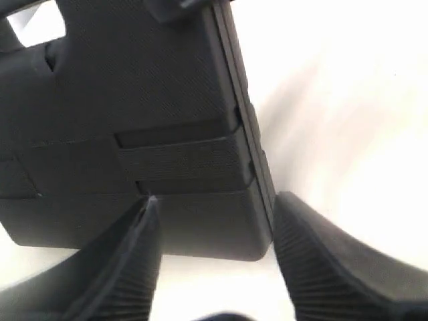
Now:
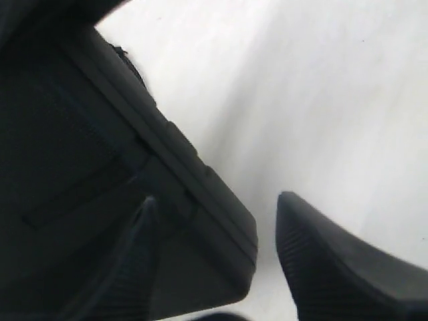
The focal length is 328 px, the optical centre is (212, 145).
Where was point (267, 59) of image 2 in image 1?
[308, 82]
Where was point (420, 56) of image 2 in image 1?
out of view
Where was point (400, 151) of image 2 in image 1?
[423, 180]
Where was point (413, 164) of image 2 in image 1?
out of view
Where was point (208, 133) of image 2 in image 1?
hidden
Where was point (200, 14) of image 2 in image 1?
[247, 31]
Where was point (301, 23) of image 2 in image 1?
[342, 55]
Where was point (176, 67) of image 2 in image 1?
hidden
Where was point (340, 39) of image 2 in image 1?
[378, 75]
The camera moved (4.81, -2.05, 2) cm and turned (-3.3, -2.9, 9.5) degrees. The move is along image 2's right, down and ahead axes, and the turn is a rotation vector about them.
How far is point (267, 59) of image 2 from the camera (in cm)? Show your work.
In image 1: (308, 82)
Lens distortion: small
With the camera's turn undone = (308, 82) rotated by (3.3, 2.9, -9.5) degrees = (314, 44)
Shift in x = 314 - 267 = 47 px
Pixels from centre = 314 - 212 = 102 px
Depth = (focal length × move right - pixels from centre × move ahead) / shift = (328 × 4.81 - 102 × 2) / 47 = (1577.68 - 204) / 47 = 1373.68 / 47 = 29.2 cm
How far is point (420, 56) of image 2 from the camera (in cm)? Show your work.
In image 1: out of view, so can't triangulate
Depth by eye ≈ 24.6 cm
